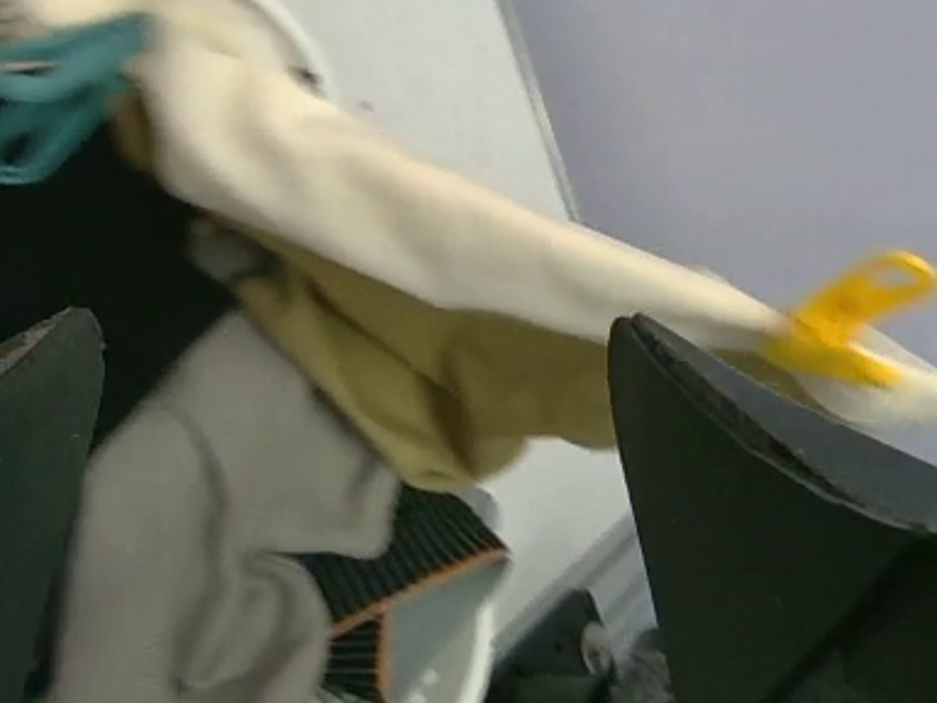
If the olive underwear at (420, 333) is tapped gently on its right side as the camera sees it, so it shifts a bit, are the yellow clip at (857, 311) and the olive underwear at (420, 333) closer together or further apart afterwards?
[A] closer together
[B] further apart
B
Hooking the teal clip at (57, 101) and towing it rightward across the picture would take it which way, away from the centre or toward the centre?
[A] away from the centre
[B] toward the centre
B
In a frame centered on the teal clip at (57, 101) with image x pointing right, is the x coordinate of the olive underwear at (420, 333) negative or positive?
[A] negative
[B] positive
B
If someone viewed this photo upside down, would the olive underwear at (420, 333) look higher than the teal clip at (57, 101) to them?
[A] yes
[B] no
A
